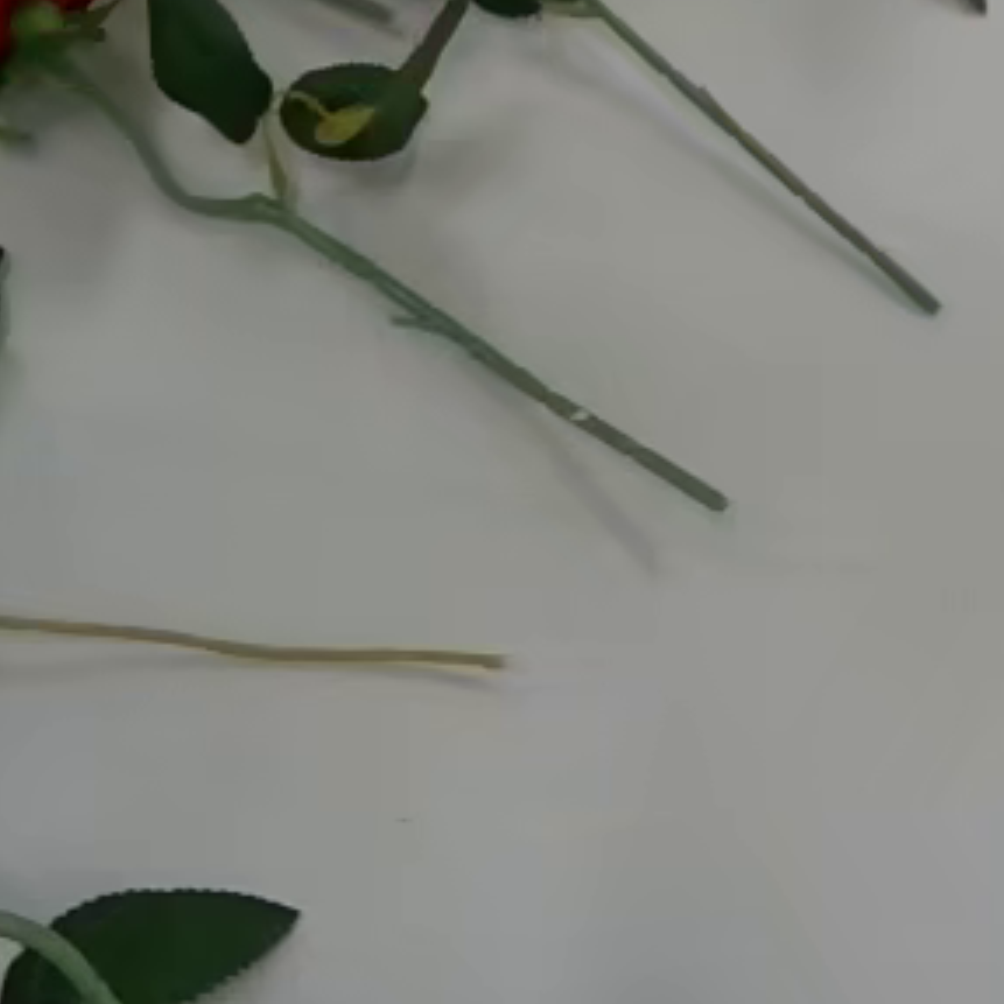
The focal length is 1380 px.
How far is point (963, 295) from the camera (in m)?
0.509
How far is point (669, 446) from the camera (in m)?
0.420
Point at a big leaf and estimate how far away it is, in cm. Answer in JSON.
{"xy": [194, 50], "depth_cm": 39.2}
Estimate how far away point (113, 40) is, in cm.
43.5
